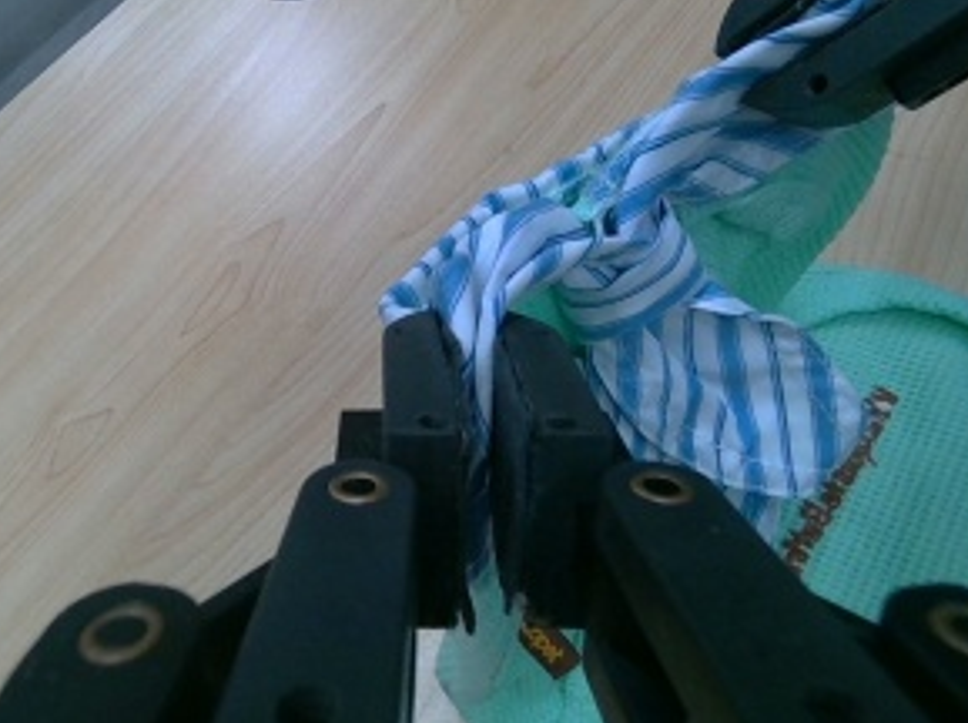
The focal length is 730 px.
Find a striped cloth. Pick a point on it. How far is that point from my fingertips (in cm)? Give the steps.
Where the fingertips would meet: at (450, 380), depth ≈ 11.4 cm
Striped cloth: at (725, 399), depth ≈ 12.5 cm
Forward = object depth − fingertip depth = 12.5 − 11.4 = 1.1 cm
Right of the fingertips ≈ 4.8 cm
Down from the fingertips ≈ 0.4 cm
Distance = √(forward² + right² + down²) = √(1.1² + 4.8² + 0.4²) = 4.9 cm
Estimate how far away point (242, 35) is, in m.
0.361
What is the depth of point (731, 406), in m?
0.126
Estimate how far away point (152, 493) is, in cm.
24.8
